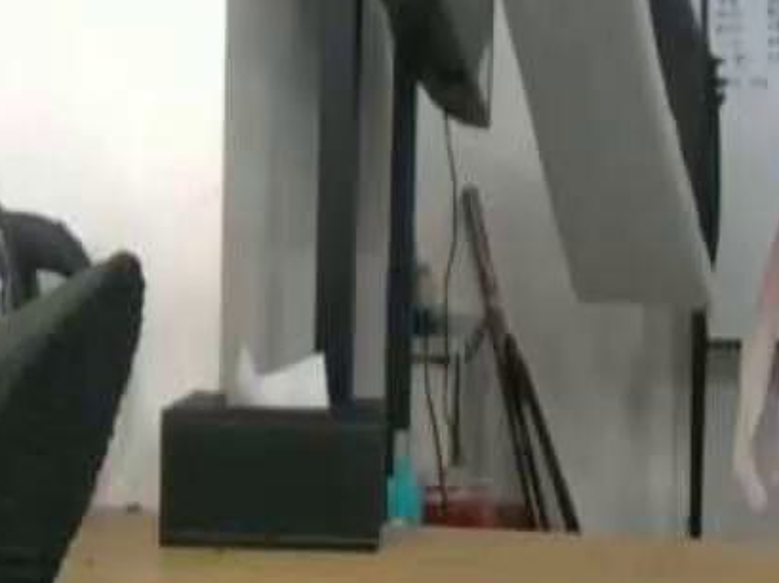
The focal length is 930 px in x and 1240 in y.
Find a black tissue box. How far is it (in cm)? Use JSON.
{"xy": [254, 475], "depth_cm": 84.7}
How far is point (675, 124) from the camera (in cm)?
182.8
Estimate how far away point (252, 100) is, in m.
1.031
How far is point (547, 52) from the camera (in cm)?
207.5
